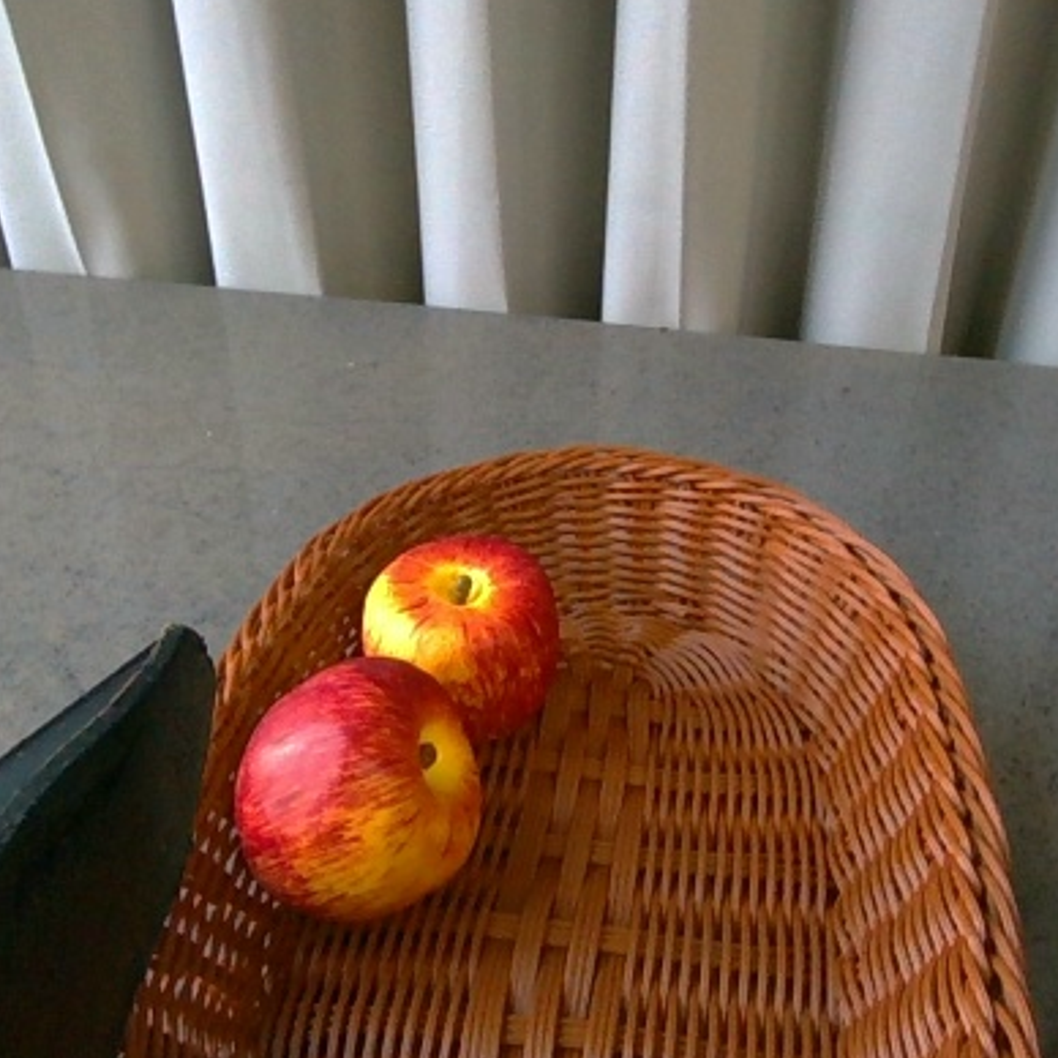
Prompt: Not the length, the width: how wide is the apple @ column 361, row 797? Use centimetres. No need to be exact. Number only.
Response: 7

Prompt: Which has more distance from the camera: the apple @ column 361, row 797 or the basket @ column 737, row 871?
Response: basket

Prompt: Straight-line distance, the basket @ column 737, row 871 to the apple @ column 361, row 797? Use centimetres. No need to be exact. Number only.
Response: 13

